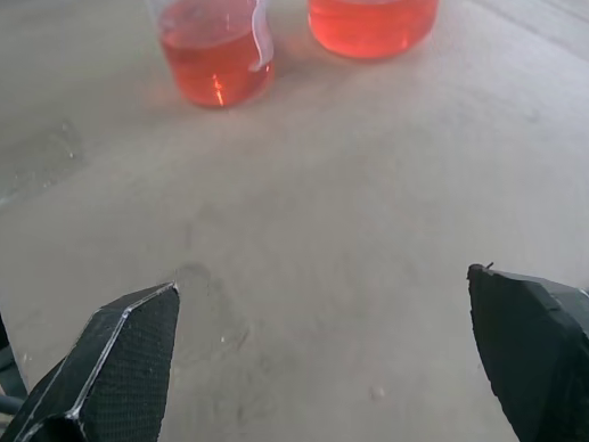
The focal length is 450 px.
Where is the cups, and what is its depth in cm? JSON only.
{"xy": [218, 47], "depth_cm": 24.4}
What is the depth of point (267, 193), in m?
0.234
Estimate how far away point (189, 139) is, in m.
0.263
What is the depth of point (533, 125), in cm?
24.3
